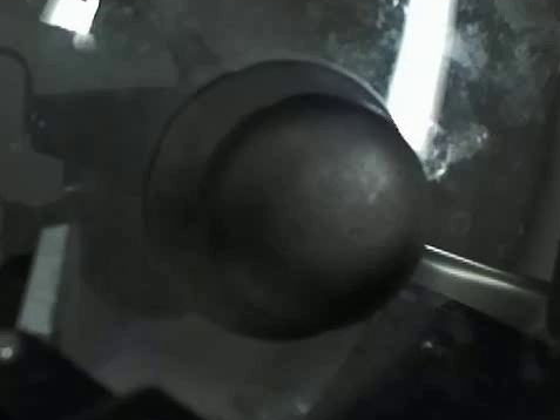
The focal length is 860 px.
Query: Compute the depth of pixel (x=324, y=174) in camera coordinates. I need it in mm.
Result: 164 mm
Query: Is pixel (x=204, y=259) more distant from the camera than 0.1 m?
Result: Yes
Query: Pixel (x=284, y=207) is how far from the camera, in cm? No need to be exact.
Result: 16 cm
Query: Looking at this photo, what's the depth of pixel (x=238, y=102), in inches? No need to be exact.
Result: 7 in
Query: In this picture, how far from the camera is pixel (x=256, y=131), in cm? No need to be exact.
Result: 17 cm
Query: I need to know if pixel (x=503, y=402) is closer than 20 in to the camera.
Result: Yes
